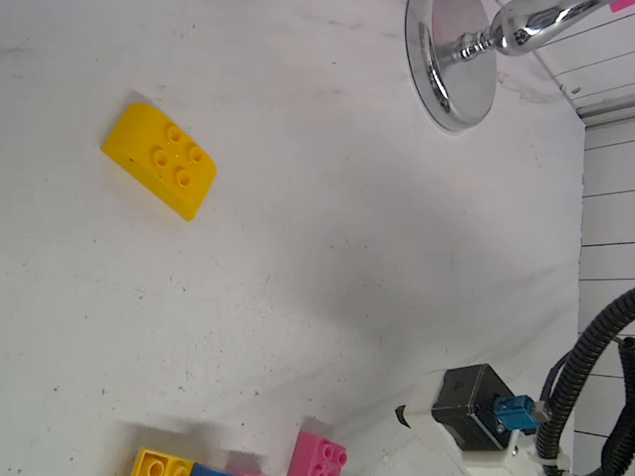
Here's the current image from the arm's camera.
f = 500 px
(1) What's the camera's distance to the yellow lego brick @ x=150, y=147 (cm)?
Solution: Roughly 27.0 cm
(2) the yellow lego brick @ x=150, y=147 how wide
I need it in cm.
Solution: Roughly 3.5 cm
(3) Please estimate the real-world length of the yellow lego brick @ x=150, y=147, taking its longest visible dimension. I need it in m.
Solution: Roughly 0.061 m
